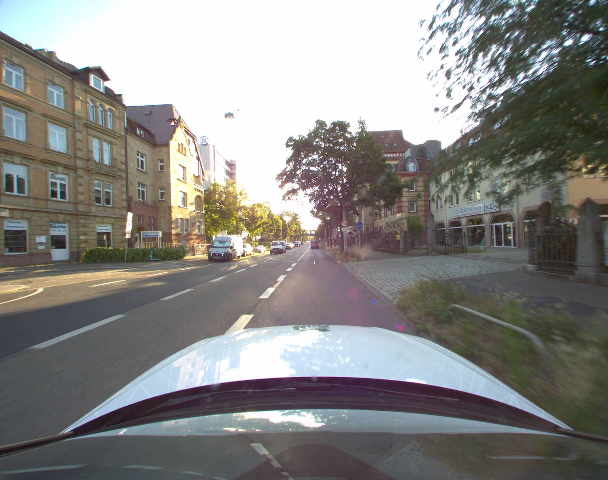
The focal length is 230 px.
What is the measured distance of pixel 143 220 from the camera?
2559 cm

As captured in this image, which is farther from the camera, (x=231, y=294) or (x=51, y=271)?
(x=51, y=271)

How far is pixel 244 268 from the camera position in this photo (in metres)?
13.9

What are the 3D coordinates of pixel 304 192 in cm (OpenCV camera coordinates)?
(-45, -531, 2669)

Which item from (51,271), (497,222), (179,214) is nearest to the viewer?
(51,271)

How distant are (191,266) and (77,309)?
12.0 meters

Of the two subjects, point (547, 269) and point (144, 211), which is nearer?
point (547, 269)

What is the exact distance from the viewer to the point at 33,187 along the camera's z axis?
1695 cm

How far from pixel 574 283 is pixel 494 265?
3.46m

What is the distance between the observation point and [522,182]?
649cm

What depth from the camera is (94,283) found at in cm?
1027

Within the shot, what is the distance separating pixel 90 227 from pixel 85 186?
352 centimetres

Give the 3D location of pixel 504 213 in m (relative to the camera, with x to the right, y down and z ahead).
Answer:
(18.11, -2.30, 20.97)

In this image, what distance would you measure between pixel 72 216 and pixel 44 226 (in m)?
2.03

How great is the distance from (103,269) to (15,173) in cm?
934

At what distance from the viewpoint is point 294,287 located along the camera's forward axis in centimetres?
752

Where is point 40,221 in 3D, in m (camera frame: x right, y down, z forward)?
(-20.31, -1.30, 17.26)

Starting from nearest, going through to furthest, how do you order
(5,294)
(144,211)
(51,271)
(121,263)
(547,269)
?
(547,269)
(5,294)
(51,271)
(121,263)
(144,211)

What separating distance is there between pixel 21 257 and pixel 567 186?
38.5 m

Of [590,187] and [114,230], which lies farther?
[114,230]

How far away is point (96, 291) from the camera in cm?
831

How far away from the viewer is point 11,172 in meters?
16.1

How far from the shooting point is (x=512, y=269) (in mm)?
8125
